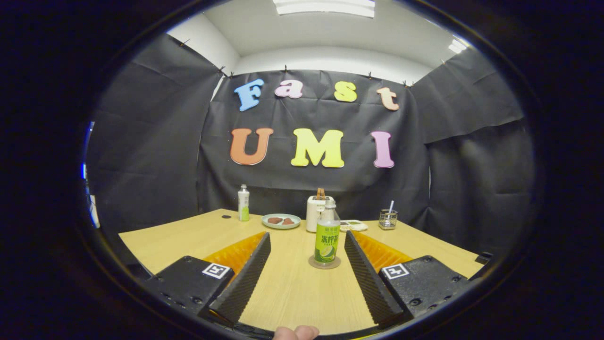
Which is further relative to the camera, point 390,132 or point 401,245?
point 390,132

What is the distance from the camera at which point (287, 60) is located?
3.468ft

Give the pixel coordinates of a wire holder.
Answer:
(388,219)

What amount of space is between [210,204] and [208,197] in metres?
0.053

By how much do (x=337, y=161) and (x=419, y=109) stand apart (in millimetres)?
940

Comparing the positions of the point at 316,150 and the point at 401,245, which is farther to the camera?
the point at 316,150

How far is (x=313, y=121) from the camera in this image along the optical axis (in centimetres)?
97.8

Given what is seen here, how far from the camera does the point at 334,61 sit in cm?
103.7

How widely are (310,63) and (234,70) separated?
77.7 centimetres

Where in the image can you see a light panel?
[324,6]

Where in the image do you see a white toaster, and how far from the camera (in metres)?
(315,213), 0.615 metres

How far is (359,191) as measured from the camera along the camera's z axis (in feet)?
2.976

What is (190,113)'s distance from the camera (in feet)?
2.362

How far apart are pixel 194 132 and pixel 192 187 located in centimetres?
42.8

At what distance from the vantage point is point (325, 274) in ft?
0.911

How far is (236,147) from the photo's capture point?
3.068 ft

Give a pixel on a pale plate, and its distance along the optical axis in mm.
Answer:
[281,220], 734 mm

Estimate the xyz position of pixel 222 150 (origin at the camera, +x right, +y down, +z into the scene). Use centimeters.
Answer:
(-57.4, -17.9, 91.0)

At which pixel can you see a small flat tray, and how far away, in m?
(354, 225), 0.637 m

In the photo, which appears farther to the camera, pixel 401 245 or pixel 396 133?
pixel 396 133

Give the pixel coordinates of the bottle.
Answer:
(327, 236)

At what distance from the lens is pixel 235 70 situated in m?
1.061

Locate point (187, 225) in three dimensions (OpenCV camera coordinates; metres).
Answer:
(-0.491, 0.244, 0.440)
